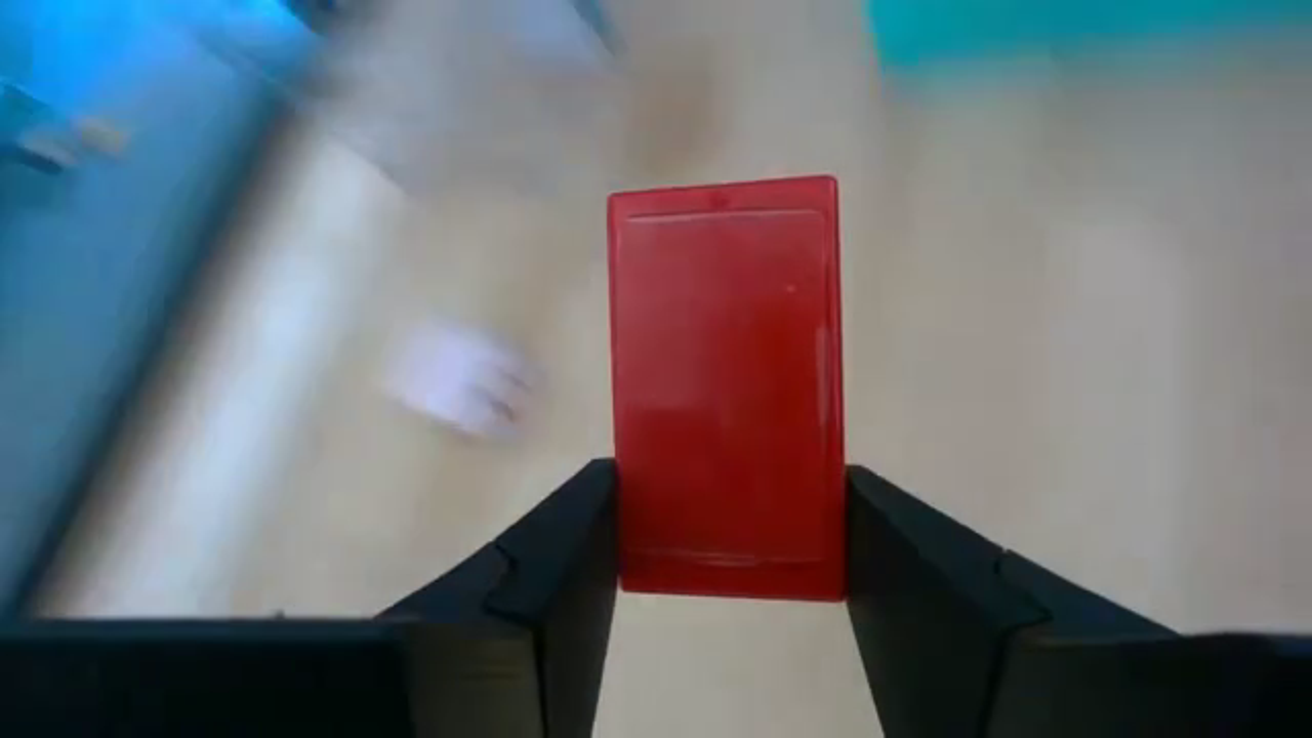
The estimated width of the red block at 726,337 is 0.033m.
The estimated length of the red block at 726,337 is 0.059m.
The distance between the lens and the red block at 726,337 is 0.096m.
